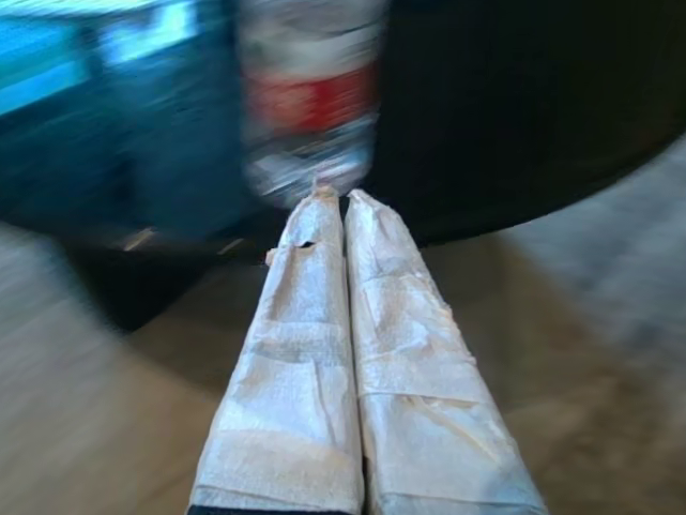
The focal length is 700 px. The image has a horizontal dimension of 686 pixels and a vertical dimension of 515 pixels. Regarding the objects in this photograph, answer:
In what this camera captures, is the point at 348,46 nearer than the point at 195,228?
Yes

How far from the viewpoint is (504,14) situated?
58.4 centimetres

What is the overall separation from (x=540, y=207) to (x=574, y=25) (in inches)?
8.84

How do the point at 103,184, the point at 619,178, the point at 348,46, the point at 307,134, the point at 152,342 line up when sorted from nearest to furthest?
the point at 348,46
the point at 307,134
the point at 103,184
the point at 619,178
the point at 152,342

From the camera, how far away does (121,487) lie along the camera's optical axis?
734 millimetres

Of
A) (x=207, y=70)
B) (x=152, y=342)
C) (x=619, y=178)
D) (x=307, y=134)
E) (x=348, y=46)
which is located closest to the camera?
(x=348, y=46)

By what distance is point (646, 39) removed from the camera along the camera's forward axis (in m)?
0.569

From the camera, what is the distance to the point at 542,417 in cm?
83.5

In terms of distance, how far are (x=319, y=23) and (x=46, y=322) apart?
2.244ft

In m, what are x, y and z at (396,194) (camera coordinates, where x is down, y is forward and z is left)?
(-0.039, 0.431, -0.032)

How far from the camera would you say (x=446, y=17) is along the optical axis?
1.882 feet

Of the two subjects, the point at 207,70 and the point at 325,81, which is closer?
the point at 325,81

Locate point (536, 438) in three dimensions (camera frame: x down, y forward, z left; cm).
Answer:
(20.7, 81.6, -21.8)

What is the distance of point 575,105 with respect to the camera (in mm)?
507

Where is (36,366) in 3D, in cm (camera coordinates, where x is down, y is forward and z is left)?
(13.5, 82.0, 37.9)

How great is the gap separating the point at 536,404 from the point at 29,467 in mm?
589

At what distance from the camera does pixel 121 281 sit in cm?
77.3

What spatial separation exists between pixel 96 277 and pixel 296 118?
46.3 centimetres

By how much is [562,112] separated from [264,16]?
0.256 meters

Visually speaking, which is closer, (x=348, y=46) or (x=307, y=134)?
(x=348, y=46)

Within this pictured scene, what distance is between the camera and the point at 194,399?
809 millimetres

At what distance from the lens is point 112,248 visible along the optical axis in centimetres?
39.4

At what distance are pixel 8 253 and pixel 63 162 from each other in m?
0.579
